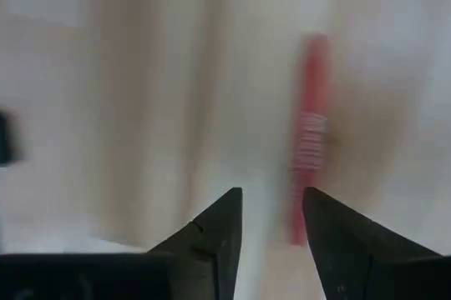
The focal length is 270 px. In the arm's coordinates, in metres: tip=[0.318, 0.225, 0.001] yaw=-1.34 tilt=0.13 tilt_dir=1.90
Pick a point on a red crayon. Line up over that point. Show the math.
Red crayon: pixel (308, 167)
Where the gripper would land: (274, 183)
Error right in the image ~ 0.014 m
Error up in the image ~ 0.009 m
Image right, in the arm's axes = (cos(yaw), sin(yaw)) = (cos(-1.34), sin(-1.34)) = (0.229, -0.973)
Image up, in the arm's axes = (-sin(yaw), cos(yaw)) = (0.973, 0.229)
Move = error right * image right + error up * image up = 0.014 * (0.229, -0.973) + 0.009 * (0.973, 0.229) = (0.012, -0.012) m
New position = tip + move = (0.318, 0.225) + (0.012, -0.012) = (0.330, 0.213) m
Distance to move = sqrt(0.012**2 + (-0.012)**2) = 0.017 m
Lined up before the move (within 0.02 m)? 0.017 < 0.02, so yes
